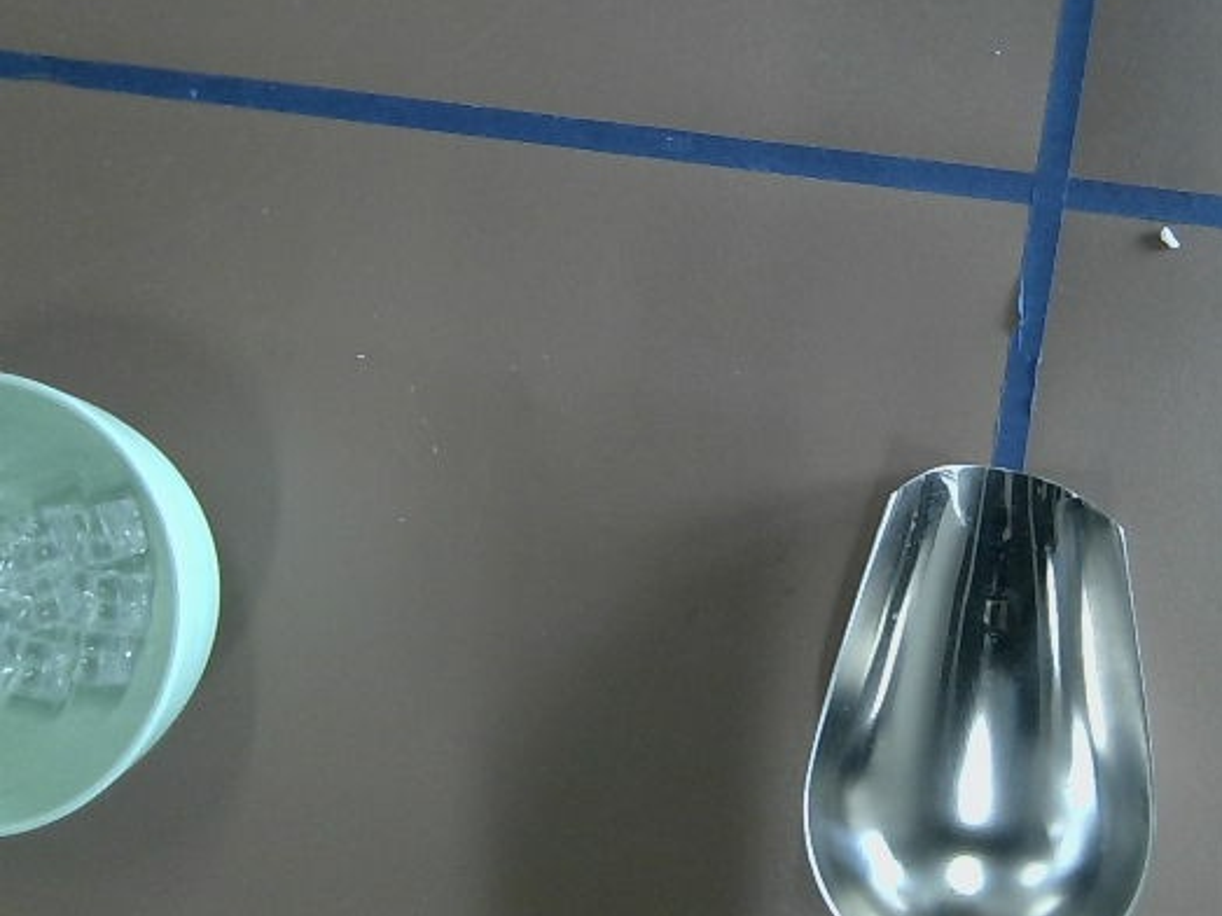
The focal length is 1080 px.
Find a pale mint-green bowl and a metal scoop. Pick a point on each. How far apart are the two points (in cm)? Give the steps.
Pale mint-green bowl: at (64, 753), depth ≈ 34.0 cm
Metal scoop: at (977, 788), depth ≈ 31.7 cm
Gap in the image plane ≈ 28.3 cm
Depth gap = 34.0 - 31.7 = 2.3 cm
Distance = √(gap in the image plane² + depth gap²) = √(28.3² + 2.3²) = 28.4 cm
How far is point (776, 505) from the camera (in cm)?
34.7
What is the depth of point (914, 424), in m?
0.344
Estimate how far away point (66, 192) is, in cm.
37.1
